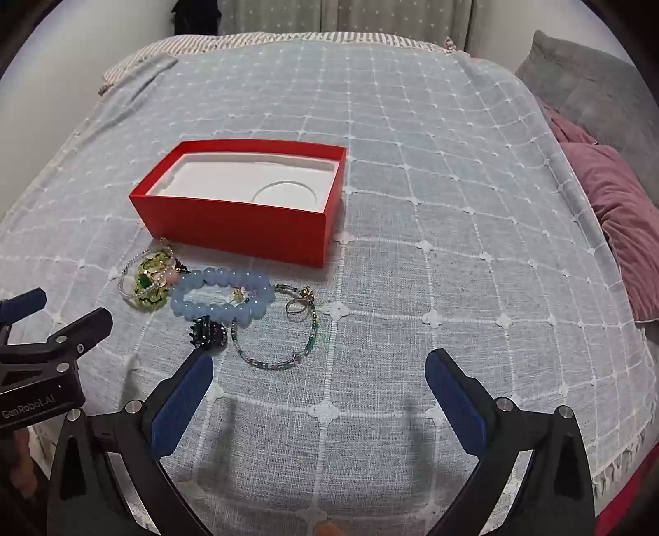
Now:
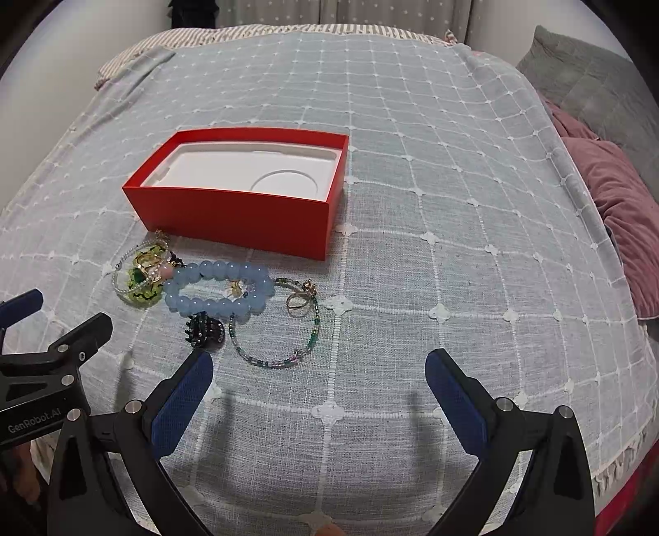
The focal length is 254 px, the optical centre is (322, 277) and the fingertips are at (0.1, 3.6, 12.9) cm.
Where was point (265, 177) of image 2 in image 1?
[266, 187]
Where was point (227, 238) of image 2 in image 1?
[230, 246]
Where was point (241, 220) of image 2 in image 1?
[243, 230]
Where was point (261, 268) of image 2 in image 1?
[262, 275]
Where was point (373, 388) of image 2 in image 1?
[368, 389]
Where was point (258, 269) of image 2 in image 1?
[259, 276]
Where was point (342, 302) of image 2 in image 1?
[339, 307]
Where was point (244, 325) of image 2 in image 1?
[246, 328]
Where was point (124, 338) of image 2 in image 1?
[130, 340]
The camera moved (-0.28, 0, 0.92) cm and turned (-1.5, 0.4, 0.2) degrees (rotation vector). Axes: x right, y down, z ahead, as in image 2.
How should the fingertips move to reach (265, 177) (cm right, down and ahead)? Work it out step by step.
Same point in image 1: (266, 187)
Lens distortion: small
Without the rotation = (266, 187) rotated by (1.5, -0.4, -0.2) degrees = (263, 179)
Shift in x = 263 - 265 = -2 px, too small to triangulate
Estimated depth ≈ 18.6 cm
Right of the camera ≈ -4.5 cm
Down from the camera ≈ -7.9 cm
Offset = (right, down, depth) - fingertips = (-4.5, -7.9, 18.6) - (0.1, 3.6, 12.9) = (-4.6, -11.5, 5.7) cm
Would the fingertips close on that exact spot? no
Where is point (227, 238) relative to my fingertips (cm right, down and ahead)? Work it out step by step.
Same point in image 1: (230, 246)
Lens distortion: small
Without the rotation = (230, 246) rotated by (1.5, -0.4, -0.2) degrees = (228, 239)
Shift in x = 228 - 227 = 1 px, too small to triangulate
Estimated depth ≈ 18.9 cm
Right of the camera ≈ -7.5 cm
Down from the camera ≈ -3.1 cm
Offset = (right, down, depth) - fingertips = (-7.5, -3.1, 18.9) - (0.1, 3.6, 12.9) = (-7.6, -6.7, 6.0) cm
Would the fingertips close on that exact spot? no
